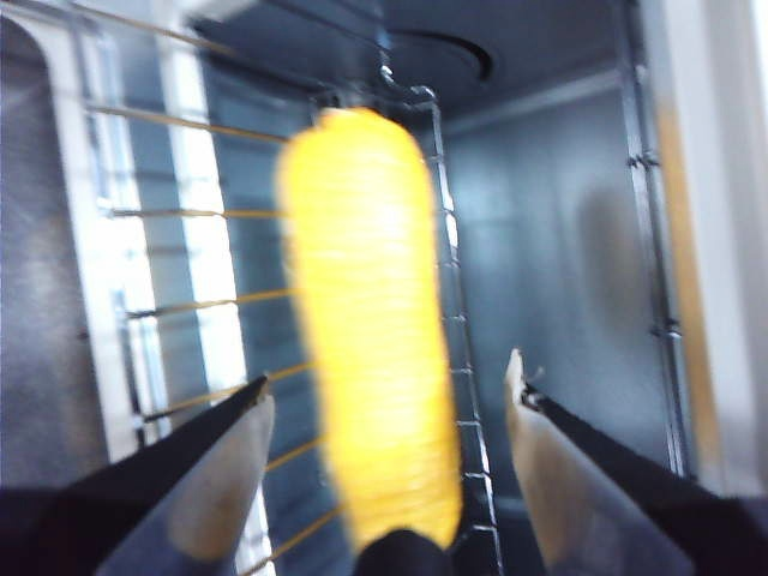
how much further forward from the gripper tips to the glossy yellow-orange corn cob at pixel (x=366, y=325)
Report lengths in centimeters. approximately 1.3 cm
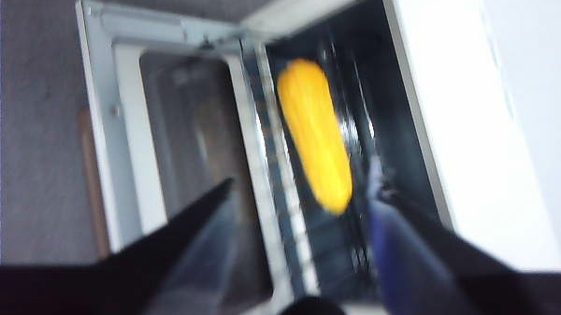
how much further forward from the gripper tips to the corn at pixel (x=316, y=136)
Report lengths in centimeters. approximately 20.8 cm
